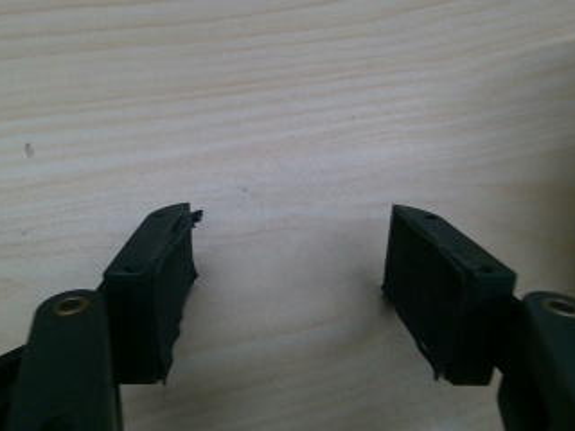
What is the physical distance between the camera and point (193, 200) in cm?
11.8

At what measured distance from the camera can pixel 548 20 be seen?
0.563ft

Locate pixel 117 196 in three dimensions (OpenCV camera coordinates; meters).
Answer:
(-0.052, -0.006, 0.116)

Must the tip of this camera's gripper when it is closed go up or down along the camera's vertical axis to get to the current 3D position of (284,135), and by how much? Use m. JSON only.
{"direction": "up", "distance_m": 0.034}

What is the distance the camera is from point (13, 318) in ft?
0.32

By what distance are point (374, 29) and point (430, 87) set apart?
3.4 centimetres

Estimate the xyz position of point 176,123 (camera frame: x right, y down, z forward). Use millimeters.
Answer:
(-38, -31, 130)

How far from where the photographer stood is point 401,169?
0.13 meters

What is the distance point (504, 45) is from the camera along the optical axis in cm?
16.2

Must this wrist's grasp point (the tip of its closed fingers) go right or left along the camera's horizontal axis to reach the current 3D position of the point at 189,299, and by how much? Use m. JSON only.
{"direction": "left", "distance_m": 0.028}

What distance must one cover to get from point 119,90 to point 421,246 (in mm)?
113

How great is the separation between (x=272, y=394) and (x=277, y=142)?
0.251ft

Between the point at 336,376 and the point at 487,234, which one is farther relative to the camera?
the point at 487,234

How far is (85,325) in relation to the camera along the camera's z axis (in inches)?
2.29

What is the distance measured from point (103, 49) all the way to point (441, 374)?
150 mm

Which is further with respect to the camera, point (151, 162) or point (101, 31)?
point (101, 31)

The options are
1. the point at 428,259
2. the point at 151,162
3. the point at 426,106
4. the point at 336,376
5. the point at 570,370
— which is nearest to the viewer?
the point at 570,370

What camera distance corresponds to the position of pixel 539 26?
16.9 cm

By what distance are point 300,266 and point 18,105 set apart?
11.0 cm

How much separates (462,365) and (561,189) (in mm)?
91

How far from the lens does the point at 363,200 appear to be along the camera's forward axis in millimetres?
124

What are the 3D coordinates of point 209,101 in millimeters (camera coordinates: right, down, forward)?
(-28, -40, 135)

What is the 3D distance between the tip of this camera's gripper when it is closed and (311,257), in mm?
7

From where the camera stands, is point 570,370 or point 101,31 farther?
point 101,31

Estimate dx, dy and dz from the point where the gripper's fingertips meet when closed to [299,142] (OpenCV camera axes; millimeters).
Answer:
(3, -32, 17)

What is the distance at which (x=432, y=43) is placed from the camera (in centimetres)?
15.8

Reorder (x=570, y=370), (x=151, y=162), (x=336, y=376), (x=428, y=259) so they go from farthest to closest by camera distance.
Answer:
(x=151, y=162)
(x=336, y=376)
(x=428, y=259)
(x=570, y=370)
